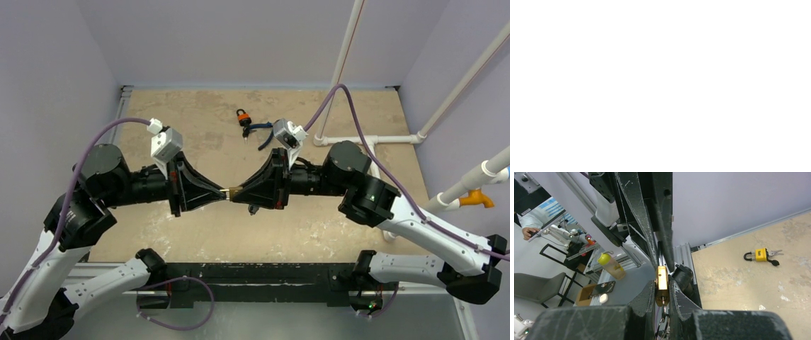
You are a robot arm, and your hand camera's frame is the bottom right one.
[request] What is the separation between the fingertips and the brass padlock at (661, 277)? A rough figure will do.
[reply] 2 centimeters.
